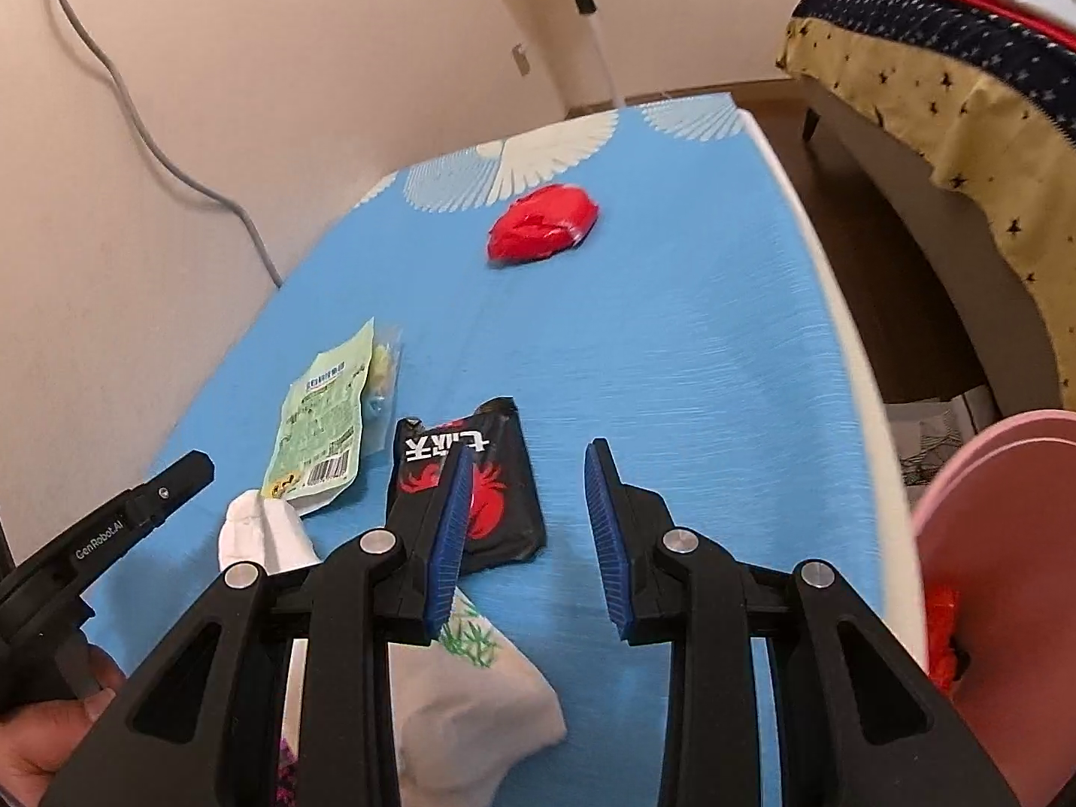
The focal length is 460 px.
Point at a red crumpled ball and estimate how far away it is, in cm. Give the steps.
Location: (544, 222)
Endpoints: (486, 247), (595, 201)
Span in the image = sqrt((595 - 486)^2 + (247 - 201)^2) = 118 px
Physical span ≈ 8.4 cm
Distance from the camera = focal length * physical span / span in the image = 460 * 8.4 / 118 = 32.7 cm
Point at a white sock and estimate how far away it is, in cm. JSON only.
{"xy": [453, 677], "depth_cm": 11.0}
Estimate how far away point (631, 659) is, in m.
0.12
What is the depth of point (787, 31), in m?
0.75
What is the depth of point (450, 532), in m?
0.09
